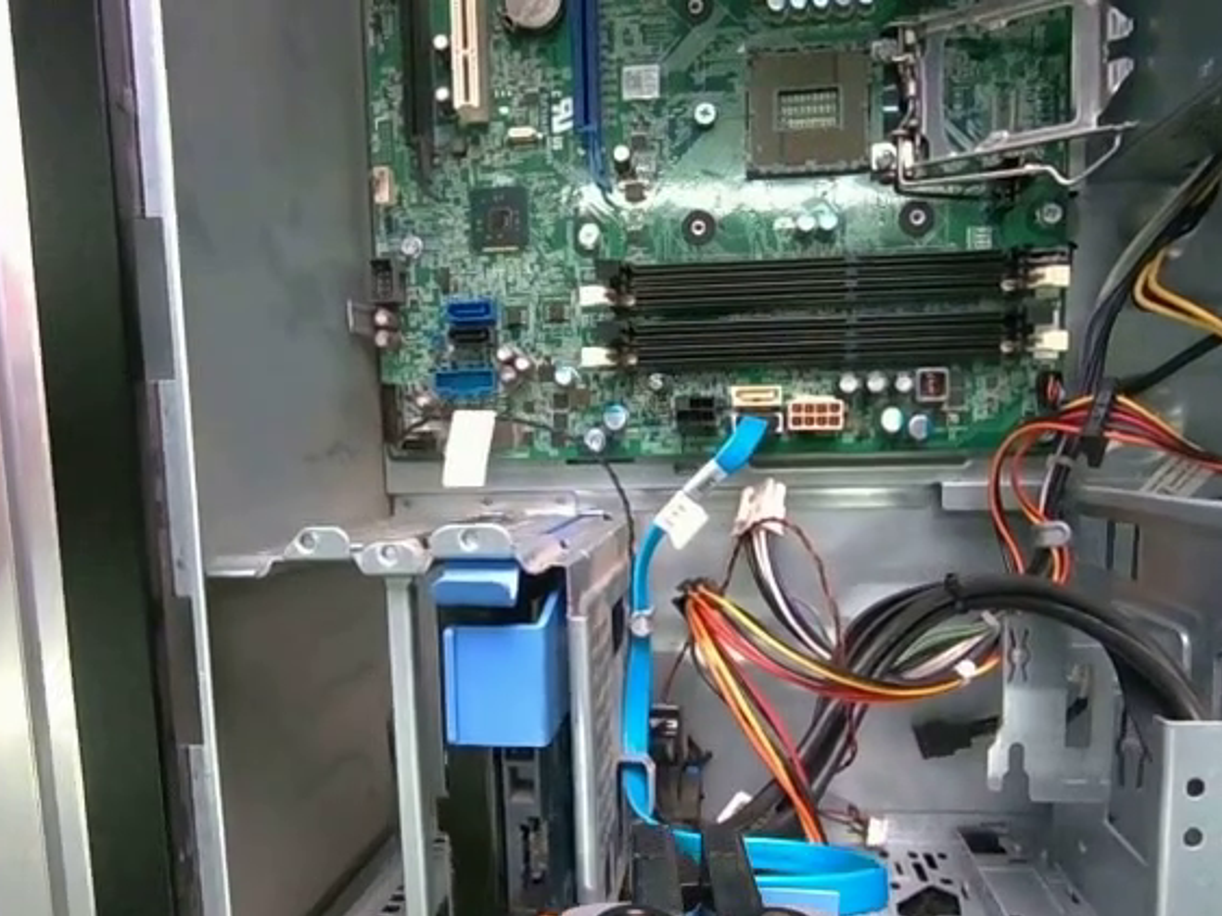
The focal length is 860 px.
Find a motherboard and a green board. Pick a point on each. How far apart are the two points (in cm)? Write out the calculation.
Motherboard: at (654, 237), depth ≈ 30.5 cm
Green board: at (678, 64), depth ≈ 29.8 cm
Offset in the image plane ≈ 5.9 cm
Depth offset = 30.5 - 29.8 = 0.7 cm
Straight-line distance = √(offset in the image plane² + depth offset²) = √(5.9² + 0.7²) = 5.9 cm
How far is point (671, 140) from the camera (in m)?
0.301
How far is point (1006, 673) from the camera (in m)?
0.264
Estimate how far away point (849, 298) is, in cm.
29.4
